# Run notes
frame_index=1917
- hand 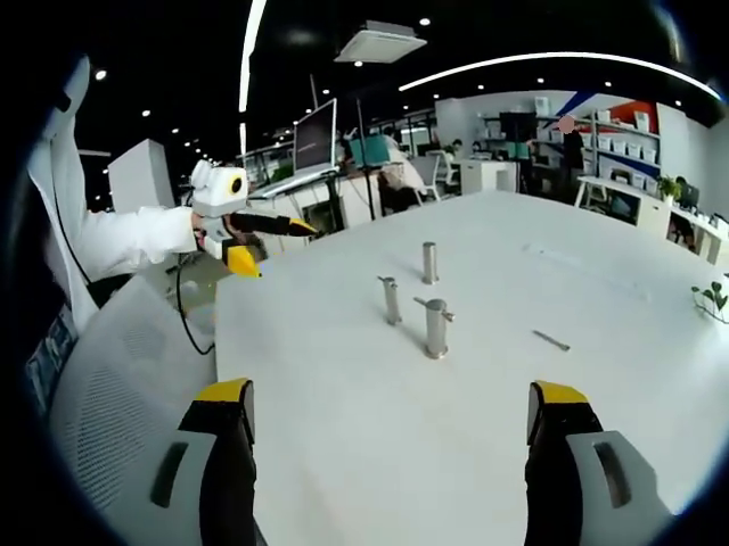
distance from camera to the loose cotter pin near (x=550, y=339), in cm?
~22.5 centimetres
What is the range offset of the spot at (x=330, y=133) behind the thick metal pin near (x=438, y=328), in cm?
~44.2 centimetres
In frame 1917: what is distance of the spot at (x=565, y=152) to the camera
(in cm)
~313.1 centimetres
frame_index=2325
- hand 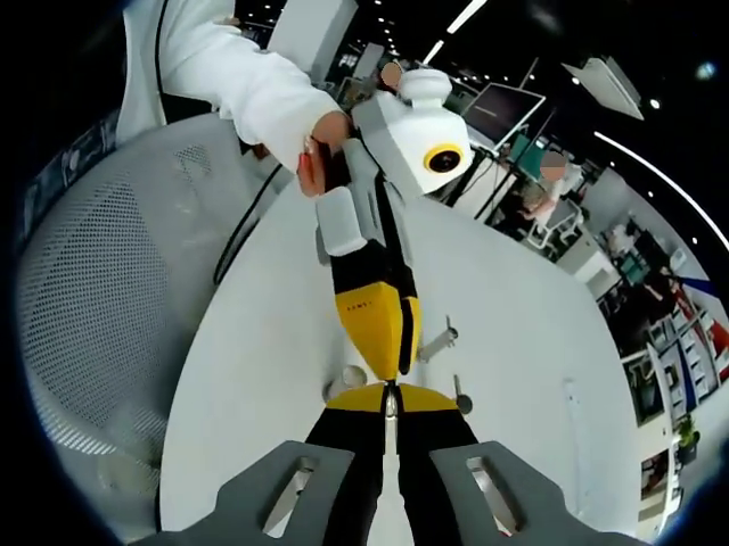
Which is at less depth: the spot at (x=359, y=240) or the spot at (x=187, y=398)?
the spot at (x=359, y=240)
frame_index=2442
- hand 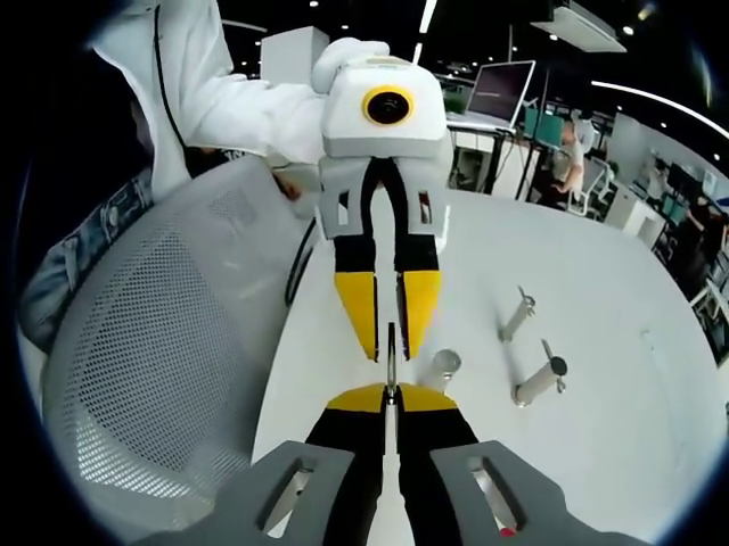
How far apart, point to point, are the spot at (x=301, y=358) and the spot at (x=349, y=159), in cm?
~17.9 centimetres
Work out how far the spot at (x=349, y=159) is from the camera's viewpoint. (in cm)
~14.4 centimetres
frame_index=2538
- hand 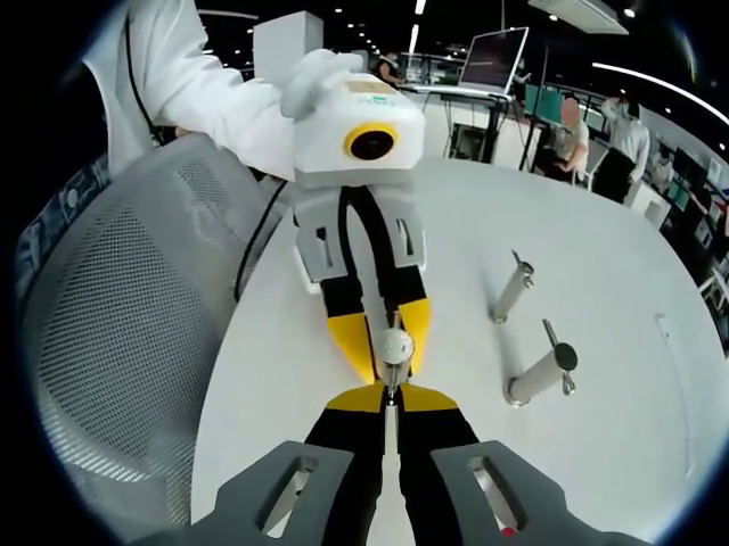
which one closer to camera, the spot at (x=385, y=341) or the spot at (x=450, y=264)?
the spot at (x=385, y=341)
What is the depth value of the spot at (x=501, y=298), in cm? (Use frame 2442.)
~28.4 centimetres
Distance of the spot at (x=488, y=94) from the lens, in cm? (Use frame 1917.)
~407.9 centimetres
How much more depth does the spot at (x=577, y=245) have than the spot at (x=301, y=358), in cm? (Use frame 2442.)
~19.3 centimetres
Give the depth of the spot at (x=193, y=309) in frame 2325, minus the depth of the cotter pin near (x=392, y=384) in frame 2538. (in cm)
10.3 centimetres
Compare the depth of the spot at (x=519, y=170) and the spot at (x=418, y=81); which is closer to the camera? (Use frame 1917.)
the spot at (x=519, y=170)
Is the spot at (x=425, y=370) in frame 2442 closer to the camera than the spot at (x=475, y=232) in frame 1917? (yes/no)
yes
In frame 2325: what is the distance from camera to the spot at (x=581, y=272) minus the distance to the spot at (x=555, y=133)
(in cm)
~121.5 centimetres
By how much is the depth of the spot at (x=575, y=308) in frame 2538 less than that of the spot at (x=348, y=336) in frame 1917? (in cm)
9.3 centimetres
